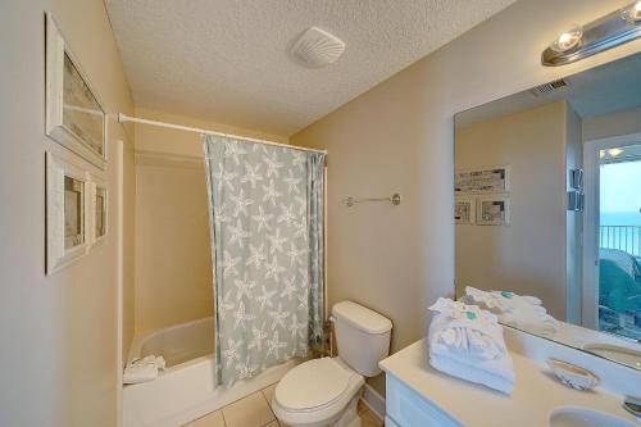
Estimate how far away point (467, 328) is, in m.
0.904
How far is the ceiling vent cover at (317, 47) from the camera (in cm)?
122.4
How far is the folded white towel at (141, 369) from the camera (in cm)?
142.7
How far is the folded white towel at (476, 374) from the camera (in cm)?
80.9
